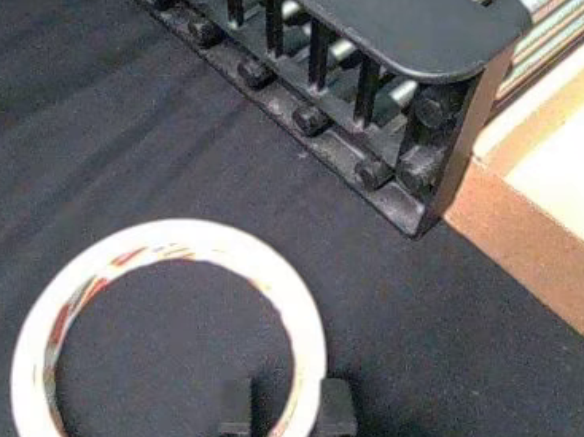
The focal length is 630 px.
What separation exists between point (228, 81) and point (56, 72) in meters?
0.073

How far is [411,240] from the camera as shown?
0.216m

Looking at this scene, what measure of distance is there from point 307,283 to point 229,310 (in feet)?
0.089

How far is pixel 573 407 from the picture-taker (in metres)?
0.187

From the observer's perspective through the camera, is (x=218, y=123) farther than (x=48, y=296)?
Yes

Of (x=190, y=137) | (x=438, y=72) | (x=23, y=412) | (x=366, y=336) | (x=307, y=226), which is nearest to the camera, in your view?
(x=438, y=72)

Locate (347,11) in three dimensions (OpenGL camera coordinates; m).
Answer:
(0.013, 0.049, -0.148)

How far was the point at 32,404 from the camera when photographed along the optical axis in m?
0.180

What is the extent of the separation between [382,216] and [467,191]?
1.26 inches

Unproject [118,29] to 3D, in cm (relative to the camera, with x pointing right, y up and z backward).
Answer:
(-7.7, 8.4, -27.1)

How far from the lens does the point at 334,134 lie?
0.233 metres

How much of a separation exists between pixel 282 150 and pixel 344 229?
4.1 cm

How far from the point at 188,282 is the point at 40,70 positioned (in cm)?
12.2

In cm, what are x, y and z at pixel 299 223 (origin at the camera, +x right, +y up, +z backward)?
(0.3, -0.2, -22.0)

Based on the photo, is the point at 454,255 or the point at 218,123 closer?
the point at 454,255

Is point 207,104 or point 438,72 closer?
point 438,72

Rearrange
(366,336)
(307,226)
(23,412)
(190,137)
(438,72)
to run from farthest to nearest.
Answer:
(190,137) → (307,226) → (366,336) → (23,412) → (438,72)

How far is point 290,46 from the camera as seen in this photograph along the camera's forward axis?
0.810 ft

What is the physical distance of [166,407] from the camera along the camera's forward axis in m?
0.186

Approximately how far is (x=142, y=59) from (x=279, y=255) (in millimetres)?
110

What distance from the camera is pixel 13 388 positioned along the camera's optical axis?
18.2 cm

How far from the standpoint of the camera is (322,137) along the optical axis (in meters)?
0.233

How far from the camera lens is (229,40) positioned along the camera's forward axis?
261 millimetres
